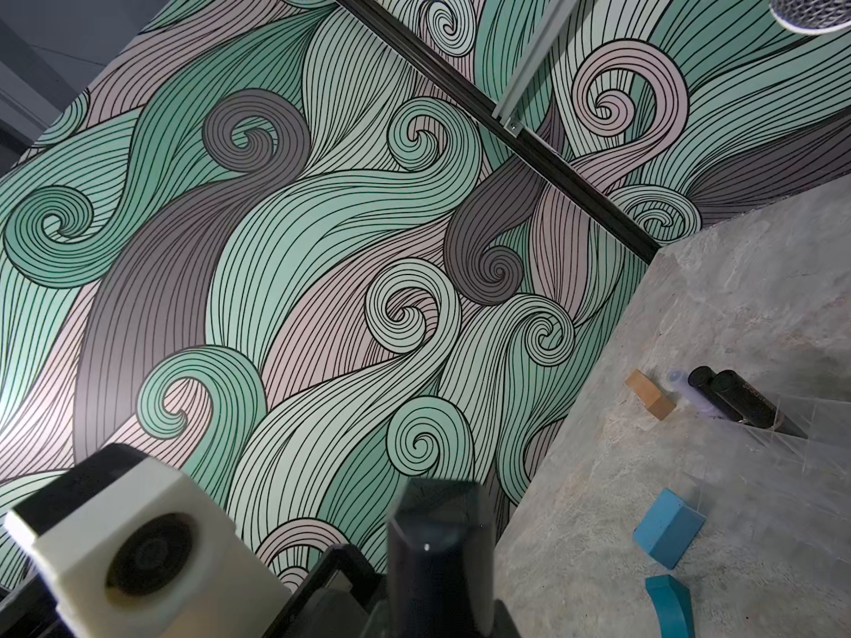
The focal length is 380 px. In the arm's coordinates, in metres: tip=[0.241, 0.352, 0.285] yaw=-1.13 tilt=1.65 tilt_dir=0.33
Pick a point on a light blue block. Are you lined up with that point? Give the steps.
Light blue block: at (670, 524)
Where the gripper would land, going straight down: below the image
Offset right in the image ~ -0.023 m
Offset up in the image ~ 0.185 m
Image right, in the arm's axes = (cos(yaw), sin(yaw)) = (cos(-1.13), sin(-1.13)) = (0.427, -0.904)
Image up, in the arm's axes = (-sin(yaw), cos(yaw)) = (0.904, 0.427)
Move = offset right * image right + offset up * image up = -0.023 * (0.427, -0.904) + 0.185 * (0.904, 0.427) = (0.157, 0.100) m
Target = tip + move = (0.241, 0.352) + (0.157, 0.100) = (0.398, 0.452) m
Distance to move = sqrt(0.157**2 + 0.100**2) = 0.186 m
Lined up (within 0.02 m)? 0.186 >= 0.02, so no
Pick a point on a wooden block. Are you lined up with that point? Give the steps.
Wooden block: at (659, 404)
Where the gripper would land, going straight down: below the image
Offset right in the image ~ 0.038 m
Offset up in the image ~ 0.319 m
Image right, in the arm's axes = (cos(yaw), sin(yaw)) = (cos(-1.13), sin(-1.13)) = (0.427, -0.904)
Image up, in the arm's axes = (-sin(yaw), cos(yaw)) = (0.904, 0.427)
Move = offset right * image right + offset up * image up = 0.038 * (0.427, -0.904) + 0.319 * (0.904, 0.427) = (0.305, 0.102) m
Target = tip + move = (0.241, 0.352) + (0.305, 0.102) = (0.546, 0.454) m
Distance to move = sqrt(0.305**2 + 0.102**2) = 0.322 m
Lined up (within 0.02 m)? 0.322 >= 0.02, so no
